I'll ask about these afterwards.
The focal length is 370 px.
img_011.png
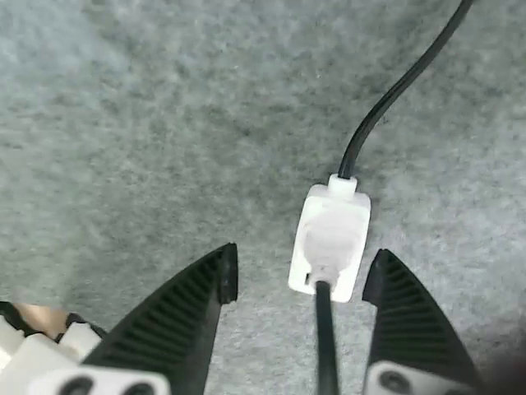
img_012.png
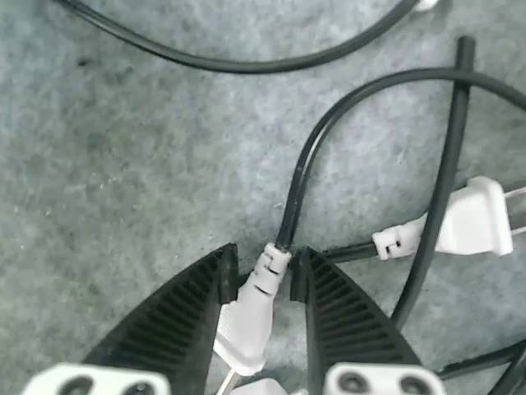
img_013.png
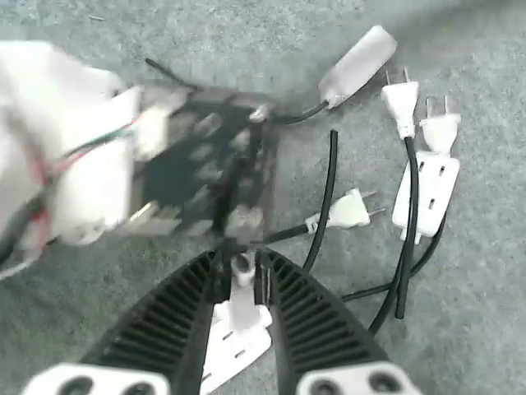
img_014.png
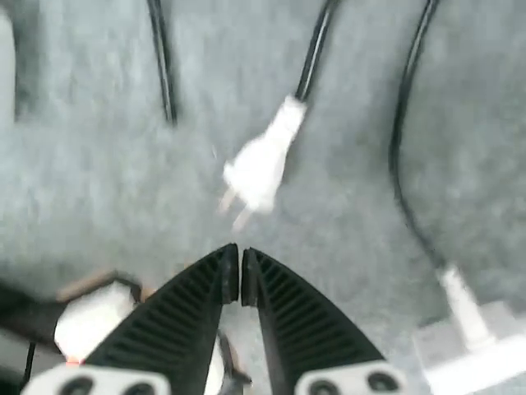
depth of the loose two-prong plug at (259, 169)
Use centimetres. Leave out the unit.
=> 15.5
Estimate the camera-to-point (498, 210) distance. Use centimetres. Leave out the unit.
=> 16.0
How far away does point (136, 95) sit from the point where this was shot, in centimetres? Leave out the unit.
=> 14.8
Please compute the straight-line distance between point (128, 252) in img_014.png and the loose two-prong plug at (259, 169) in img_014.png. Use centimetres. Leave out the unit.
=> 9.9
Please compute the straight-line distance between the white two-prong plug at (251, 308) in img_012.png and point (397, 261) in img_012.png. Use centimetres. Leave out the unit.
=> 5.5
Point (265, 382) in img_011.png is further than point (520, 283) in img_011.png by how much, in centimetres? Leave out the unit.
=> 5.1
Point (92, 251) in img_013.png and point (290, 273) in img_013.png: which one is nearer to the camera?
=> point (290, 273) in img_013.png
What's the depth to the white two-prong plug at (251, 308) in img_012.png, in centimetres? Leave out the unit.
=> 13.2
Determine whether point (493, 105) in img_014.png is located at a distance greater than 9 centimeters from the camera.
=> yes
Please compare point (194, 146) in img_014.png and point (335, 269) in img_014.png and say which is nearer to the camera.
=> point (194, 146) in img_014.png
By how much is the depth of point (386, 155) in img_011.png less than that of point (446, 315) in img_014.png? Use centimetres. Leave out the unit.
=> 3.6
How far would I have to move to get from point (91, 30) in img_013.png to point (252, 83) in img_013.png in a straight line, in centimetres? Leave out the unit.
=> 10.5
